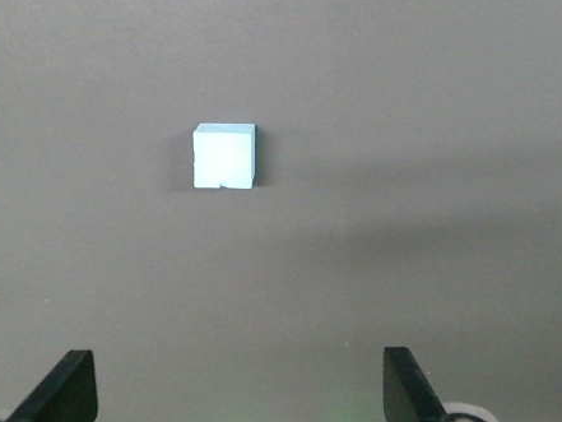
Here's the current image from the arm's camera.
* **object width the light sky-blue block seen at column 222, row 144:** 6.2 cm
